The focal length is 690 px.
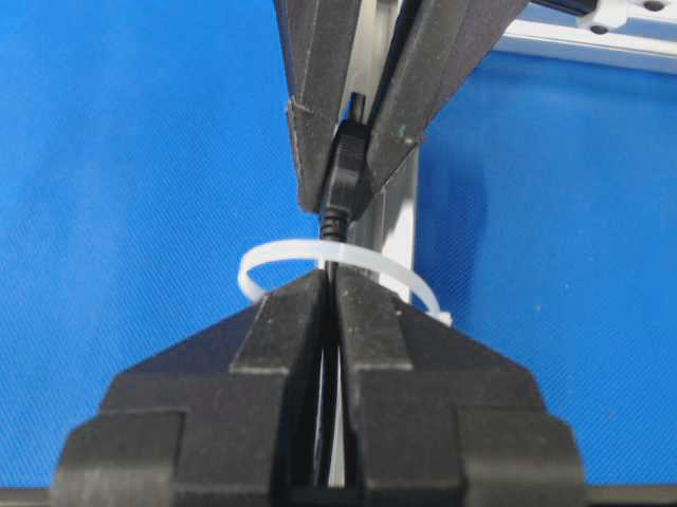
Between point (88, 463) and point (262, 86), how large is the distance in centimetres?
21.1

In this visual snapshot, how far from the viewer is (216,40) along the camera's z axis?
0.273 metres

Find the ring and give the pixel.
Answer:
[269,255]

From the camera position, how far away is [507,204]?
0.250 meters

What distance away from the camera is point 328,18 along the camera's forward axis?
0.452 feet

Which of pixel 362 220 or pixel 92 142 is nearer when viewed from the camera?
pixel 362 220

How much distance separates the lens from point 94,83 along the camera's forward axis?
26.0 cm

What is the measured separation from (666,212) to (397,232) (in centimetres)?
11.0

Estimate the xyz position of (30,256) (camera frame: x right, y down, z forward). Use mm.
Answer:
(-101, -2, 228)

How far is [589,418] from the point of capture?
8.59 inches

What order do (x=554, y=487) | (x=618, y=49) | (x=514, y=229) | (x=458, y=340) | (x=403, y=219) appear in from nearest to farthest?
1. (x=554, y=487)
2. (x=458, y=340)
3. (x=403, y=219)
4. (x=514, y=229)
5. (x=618, y=49)

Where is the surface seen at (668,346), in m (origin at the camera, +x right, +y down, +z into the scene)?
(0.112, 0.028, 0.231)

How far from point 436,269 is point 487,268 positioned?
0.018 m

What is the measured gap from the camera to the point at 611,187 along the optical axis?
25.7 cm

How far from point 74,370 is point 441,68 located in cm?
14.5

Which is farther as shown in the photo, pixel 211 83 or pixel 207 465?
pixel 211 83

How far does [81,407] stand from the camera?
208mm

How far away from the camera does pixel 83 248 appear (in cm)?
23.0
